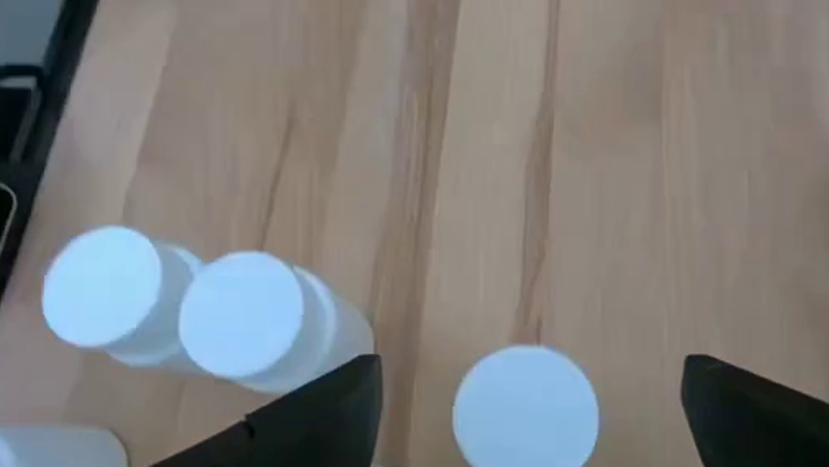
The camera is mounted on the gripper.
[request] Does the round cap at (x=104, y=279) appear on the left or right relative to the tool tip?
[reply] left
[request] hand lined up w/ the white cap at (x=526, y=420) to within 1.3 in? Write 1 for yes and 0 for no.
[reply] 1
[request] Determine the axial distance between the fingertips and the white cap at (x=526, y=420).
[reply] roughly 1.0 cm
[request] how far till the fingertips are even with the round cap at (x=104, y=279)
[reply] roughly 4.1 cm
